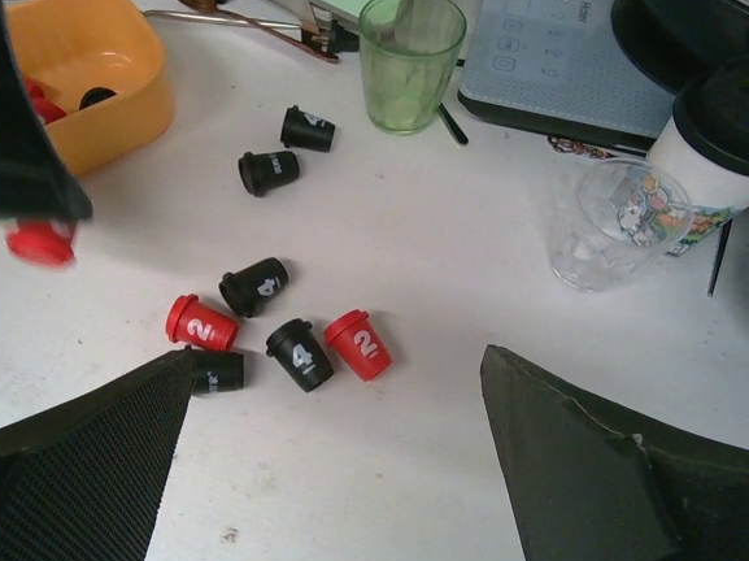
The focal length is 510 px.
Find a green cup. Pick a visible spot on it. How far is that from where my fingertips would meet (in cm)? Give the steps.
Where the fingertips would meet: pixel (317, 363), depth ≈ 14.9 cm
Green cup: pixel (413, 31), depth ≈ 42.9 cm
Forward = object depth − fingertip depth = 42.9 − 14.9 = 28.0 cm
Right of the fingertips ≈ 7.0 cm
Down from the fingertips ≈ -24.7 cm
Total distance = √(forward² + right² + down²) = √(28.0² + 7.0² + (-24.7)²) = 38.0 cm
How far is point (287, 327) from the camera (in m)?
0.333
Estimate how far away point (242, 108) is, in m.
0.470
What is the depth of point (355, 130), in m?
0.455
